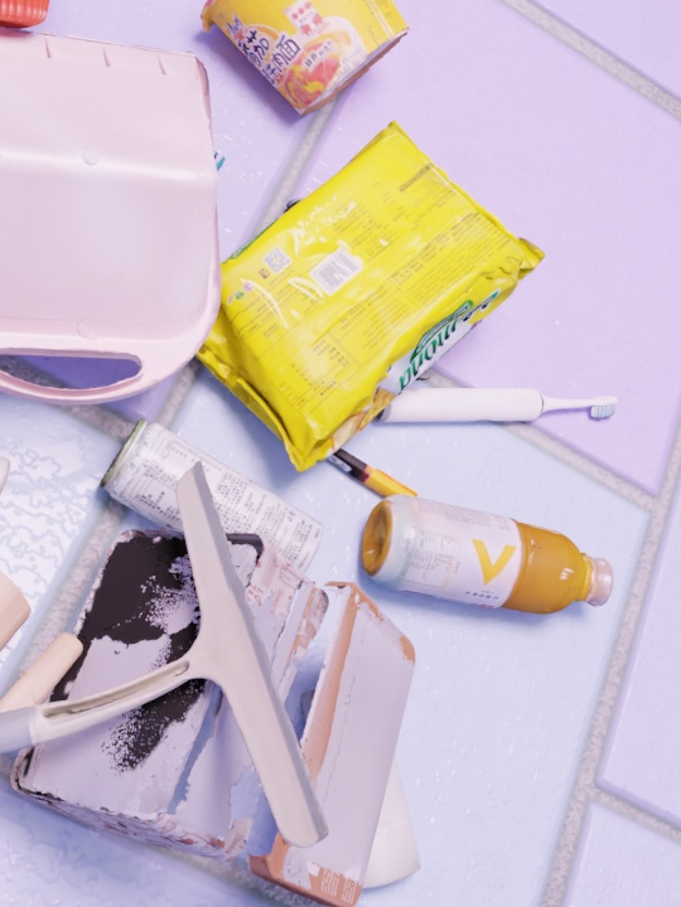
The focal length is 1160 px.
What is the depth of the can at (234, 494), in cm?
78.0
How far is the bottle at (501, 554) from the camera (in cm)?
84.5
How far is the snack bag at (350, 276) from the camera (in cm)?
82.4
